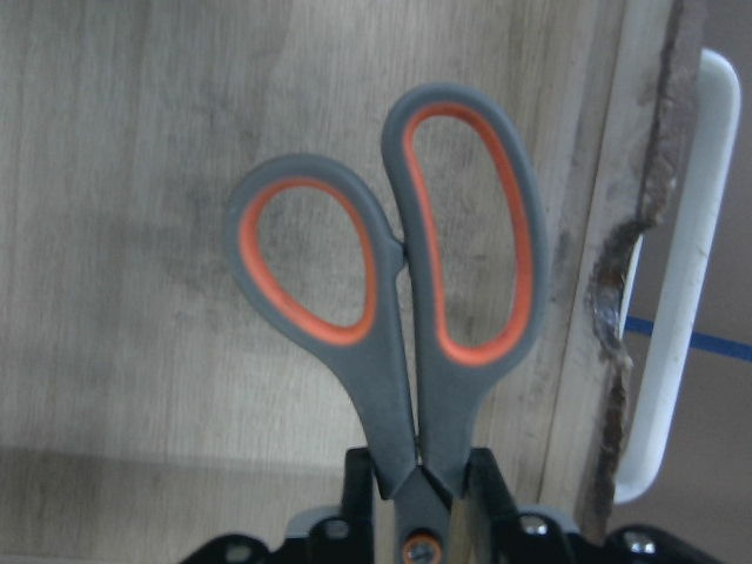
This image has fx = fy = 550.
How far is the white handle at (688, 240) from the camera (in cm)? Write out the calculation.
Actual size ≈ 16.0 cm
Opposite edges: (637, 496), (725, 59)
Size in pixels = √((725 − 637)² + (496 − 59)²) = 446 px
Depth = focal length × actual size / size in pixels = 550 × 16.0 / 446 = 19.7 cm
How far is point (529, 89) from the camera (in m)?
0.22
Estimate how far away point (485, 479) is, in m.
0.14
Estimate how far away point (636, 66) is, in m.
0.17
